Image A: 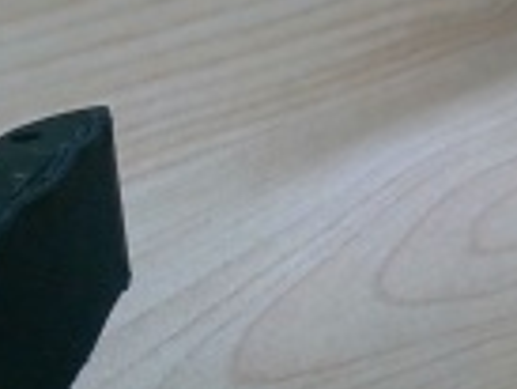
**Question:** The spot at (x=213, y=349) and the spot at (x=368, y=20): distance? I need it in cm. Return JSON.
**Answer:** {"result_cm": 9.1}

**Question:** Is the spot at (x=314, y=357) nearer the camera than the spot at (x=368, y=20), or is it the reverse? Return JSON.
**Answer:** {"result": "spot at (x=314, y=357)"}

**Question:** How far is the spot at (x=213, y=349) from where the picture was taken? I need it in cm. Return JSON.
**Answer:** {"result_cm": 14.5}

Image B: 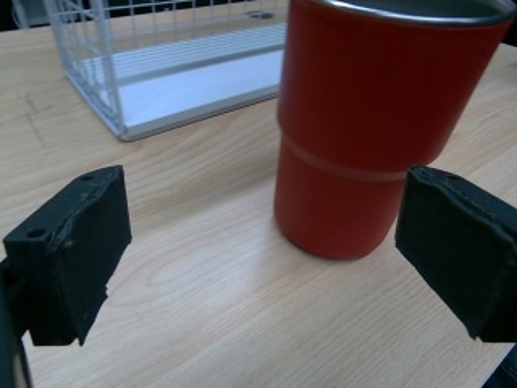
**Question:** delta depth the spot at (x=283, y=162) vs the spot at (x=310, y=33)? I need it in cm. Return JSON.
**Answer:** {"result_cm": 5.5}

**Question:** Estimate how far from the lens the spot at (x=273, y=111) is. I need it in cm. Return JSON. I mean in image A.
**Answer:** {"result_cm": 17.7}

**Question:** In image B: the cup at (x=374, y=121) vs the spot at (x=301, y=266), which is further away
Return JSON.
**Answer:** {"result": "spot at (x=301, y=266)"}

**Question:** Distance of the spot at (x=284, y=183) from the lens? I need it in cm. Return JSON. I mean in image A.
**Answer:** {"result_cm": 16.6}

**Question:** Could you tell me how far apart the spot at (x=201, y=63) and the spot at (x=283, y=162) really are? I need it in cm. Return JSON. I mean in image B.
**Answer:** {"result_cm": 23.7}

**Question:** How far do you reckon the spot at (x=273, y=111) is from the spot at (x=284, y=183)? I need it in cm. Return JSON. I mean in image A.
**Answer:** {"result_cm": 1.9}

